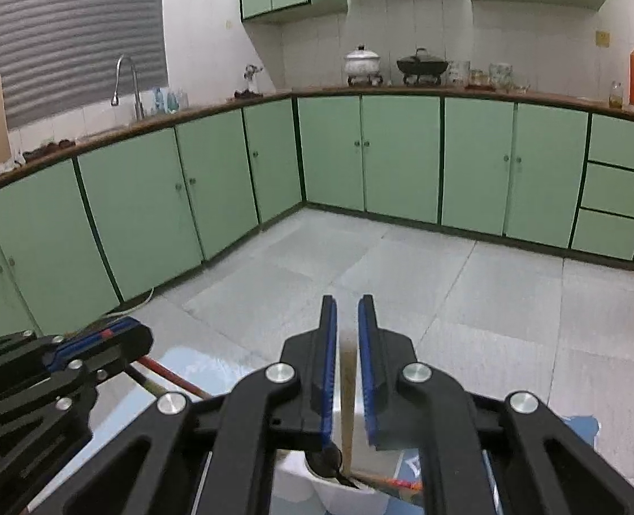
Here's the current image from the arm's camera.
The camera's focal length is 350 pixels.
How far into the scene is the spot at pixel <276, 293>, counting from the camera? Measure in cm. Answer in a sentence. The distance from the camera to the spot at pixel <276, 293> is 153.5 cm.
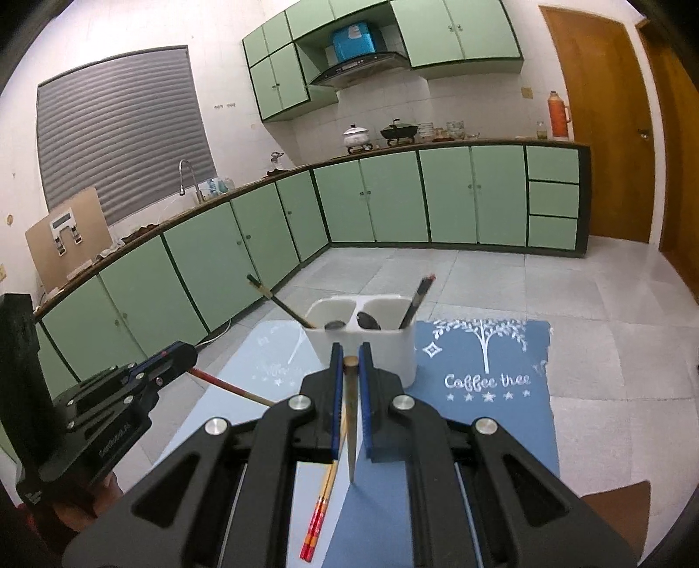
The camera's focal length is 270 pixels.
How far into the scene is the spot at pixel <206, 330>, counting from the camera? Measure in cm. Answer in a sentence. The distance from the camera to the spot at pixel <206, 330> is 148.9 cm.
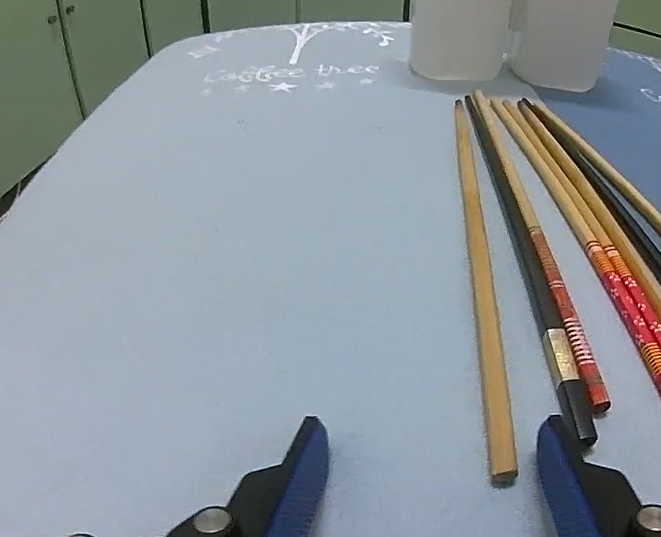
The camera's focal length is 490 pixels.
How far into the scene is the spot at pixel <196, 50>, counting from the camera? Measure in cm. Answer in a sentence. The distance from the camera to the spot at pixel <196, 50> is 40.6 cm.
